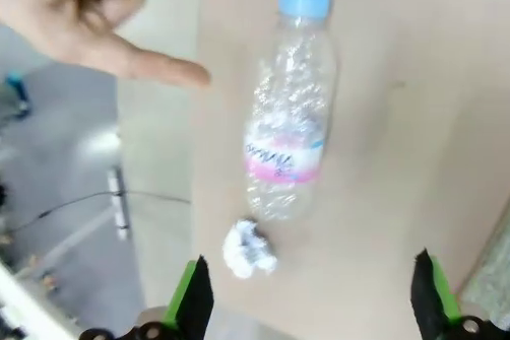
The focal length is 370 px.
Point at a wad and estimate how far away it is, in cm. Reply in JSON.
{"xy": [249, 250], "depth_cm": 35.0}
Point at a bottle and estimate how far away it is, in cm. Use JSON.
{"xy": [289, 124], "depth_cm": 24.5}
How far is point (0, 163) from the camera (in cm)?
243.5
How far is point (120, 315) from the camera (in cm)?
272.2
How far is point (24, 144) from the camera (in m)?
2.133
